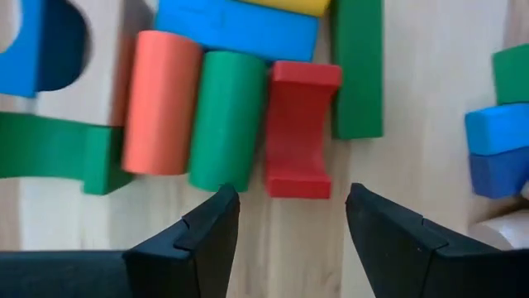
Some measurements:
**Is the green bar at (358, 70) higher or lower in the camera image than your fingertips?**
The green bar at (358, 70) is higher in the camera image.

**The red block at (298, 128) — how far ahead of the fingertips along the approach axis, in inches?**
Roughly 1.2 in.

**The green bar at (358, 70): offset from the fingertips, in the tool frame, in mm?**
The fingertips will meet the green bar at (358, 70) after a gripper-frame move of 35 mm right, 48 mm up and 43 mm forward.

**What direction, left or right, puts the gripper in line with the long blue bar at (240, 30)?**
Pretty sure it's left.

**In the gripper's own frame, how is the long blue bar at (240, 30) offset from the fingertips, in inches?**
In the gripper's frame, the offset from the fingertips to the long blue bar at (240, 30) is 0.9 in left, 2.6 in up and 1.6 in forward.

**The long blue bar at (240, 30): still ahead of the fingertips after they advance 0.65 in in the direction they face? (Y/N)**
Y

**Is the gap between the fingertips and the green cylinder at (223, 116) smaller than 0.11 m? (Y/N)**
Y

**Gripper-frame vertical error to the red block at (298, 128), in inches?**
For the arm to point straight at the red block at (298, 128), its up/down shift in the gripper's own frame is 0.8 in up.

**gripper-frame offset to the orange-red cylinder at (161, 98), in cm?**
The gripper should go 5.4 cm left, 3.8 cm up and 1.4 cm forward.

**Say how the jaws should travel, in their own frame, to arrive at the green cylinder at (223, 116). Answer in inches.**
The fingertips will meet the green cylinder at (223, 116) after a gripper-frame move of 1.1 in left, 1.2 in up and 0.7 in forward.

